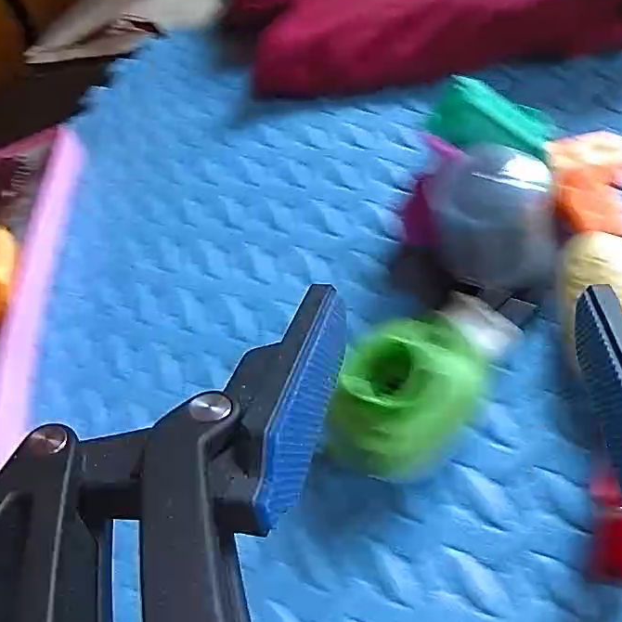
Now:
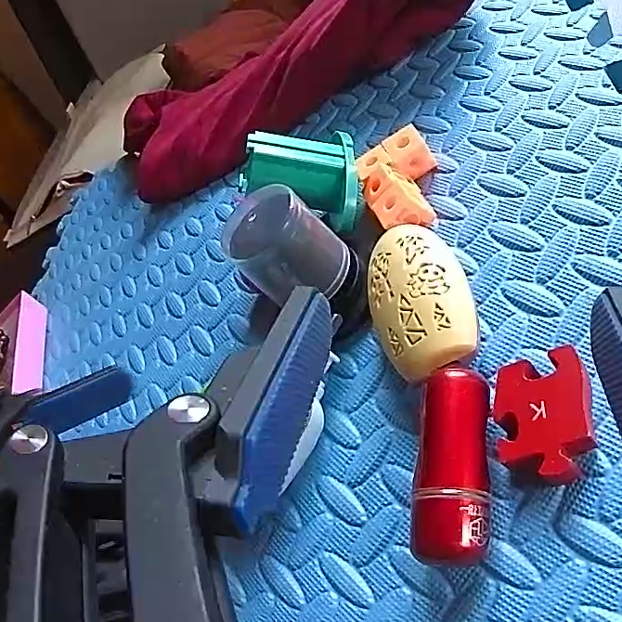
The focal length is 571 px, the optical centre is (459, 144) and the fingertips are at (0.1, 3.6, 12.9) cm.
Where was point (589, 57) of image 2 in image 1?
out of view
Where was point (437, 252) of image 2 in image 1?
out of view
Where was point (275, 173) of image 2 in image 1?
[487, 131]
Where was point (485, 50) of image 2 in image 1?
out of view
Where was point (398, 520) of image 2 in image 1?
[555, 532]
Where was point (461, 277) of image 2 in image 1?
out of view
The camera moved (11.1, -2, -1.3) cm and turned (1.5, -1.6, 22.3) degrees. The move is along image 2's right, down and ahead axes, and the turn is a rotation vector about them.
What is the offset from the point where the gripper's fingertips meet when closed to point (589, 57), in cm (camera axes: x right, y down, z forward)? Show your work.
In image 1: out of view, so can't triangulate
Estimated depth ≈ 32.2 cm
Right of the camera ≈ 7.6 cm
Down from the camera ≈ -5.1 cm
Offset = (right, down, depth) - fingertips = (7.6, -5.1, 32.2) - (0.1, 3.6, 12.9) = (7.5, -8.7, 19.3) cm
Between the fingers? no
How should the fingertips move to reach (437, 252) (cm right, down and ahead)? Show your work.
In image 1: out of view, so can't triangulate
Estimated depth ≈ 23.1 cm
Right of the camera = (x - centre x) × depth / focal length = (437 - 459) × 23.1 / 571 = -0.9 cm
Down from the camera = (y - centre y) × depth / focal length = (252 - 144) × 23.1 / 571 = 4.4 cm
Offset = (right, down, depth) - fingertips = (-0.9, 4.4, 23.1) - (0.1, 3.6, 12.9) = (-1.0, 0.8, 10.2) cm
Between the fingers? no
